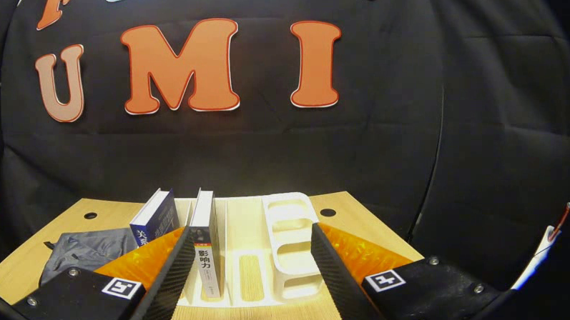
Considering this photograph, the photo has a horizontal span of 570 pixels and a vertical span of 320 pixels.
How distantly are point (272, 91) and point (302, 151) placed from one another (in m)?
0.259

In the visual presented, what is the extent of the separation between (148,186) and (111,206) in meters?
0.214

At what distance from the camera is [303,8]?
1.868 ft

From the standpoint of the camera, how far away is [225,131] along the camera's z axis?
2.319 feet

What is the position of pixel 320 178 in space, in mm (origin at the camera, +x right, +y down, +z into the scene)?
(138, 80, 871)

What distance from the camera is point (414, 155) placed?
87.1 centimetres

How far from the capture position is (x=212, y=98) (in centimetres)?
63.6

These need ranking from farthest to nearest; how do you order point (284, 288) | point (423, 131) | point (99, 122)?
point (423, 131) → point (99, 122) → point (284, 288)

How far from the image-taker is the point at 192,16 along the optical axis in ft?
1.668

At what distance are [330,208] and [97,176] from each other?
912 mm

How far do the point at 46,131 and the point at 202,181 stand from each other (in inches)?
27.84

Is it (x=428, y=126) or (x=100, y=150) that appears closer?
(x=100, y=150)

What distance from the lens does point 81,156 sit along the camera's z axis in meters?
0.621

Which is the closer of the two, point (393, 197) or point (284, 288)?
point (284, 288)

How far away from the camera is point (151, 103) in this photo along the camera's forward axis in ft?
1.972

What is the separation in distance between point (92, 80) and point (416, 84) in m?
1.194

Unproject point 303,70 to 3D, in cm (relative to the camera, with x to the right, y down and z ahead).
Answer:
(6.6, -30.8, 65.4)

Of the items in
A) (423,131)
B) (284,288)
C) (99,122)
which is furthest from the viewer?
(423,131)

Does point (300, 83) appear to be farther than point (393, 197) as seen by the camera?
No

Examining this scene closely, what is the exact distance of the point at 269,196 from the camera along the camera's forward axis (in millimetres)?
534

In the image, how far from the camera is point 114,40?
0.472 meters

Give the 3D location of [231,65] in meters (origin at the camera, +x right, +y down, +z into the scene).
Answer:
(-0.150, -0.314, 0.605)

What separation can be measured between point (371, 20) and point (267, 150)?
647mm
